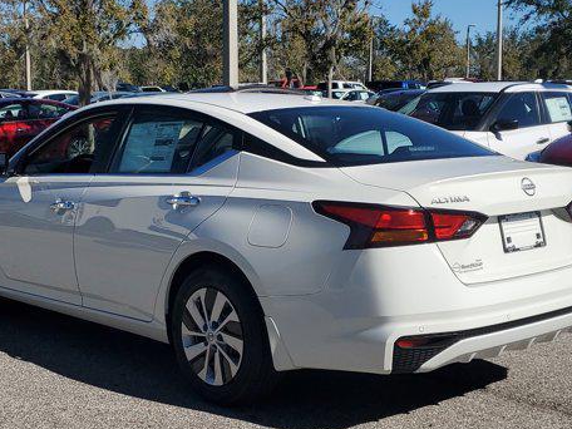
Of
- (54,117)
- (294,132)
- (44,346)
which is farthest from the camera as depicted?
(54,117)

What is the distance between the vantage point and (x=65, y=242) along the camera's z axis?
5595 millimetres

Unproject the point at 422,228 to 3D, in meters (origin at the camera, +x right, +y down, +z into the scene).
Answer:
(0.60, 0.06, 4.21)

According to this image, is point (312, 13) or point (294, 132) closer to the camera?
point (294, 132)

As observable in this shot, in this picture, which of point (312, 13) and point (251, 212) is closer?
point (251, 212)

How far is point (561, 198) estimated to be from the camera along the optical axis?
4.77m

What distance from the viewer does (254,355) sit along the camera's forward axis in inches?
180

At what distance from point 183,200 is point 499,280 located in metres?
1.64

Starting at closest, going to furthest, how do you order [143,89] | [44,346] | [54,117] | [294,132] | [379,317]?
[379,317] < [294,132] < [44,346] < [54,117] < [143,89]

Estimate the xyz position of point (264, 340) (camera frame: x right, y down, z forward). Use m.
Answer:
(-0.11, 0.60, 4.55)

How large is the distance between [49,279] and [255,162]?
5.78 ft

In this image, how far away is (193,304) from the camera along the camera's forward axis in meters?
4.85

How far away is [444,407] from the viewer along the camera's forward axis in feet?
15.9

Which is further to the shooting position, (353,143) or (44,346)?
(44,346)

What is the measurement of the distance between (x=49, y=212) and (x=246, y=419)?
193cm

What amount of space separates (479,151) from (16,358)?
9.86ft

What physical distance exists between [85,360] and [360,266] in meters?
2.26

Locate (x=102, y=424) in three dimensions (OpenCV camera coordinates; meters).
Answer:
(-0.89, 1.01, 4.56)

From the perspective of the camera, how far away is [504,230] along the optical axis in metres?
4.47

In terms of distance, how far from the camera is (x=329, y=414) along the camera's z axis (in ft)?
15.6

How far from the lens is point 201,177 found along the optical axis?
497cm

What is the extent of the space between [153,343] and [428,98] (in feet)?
25.7

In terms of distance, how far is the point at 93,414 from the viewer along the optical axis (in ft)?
15.5
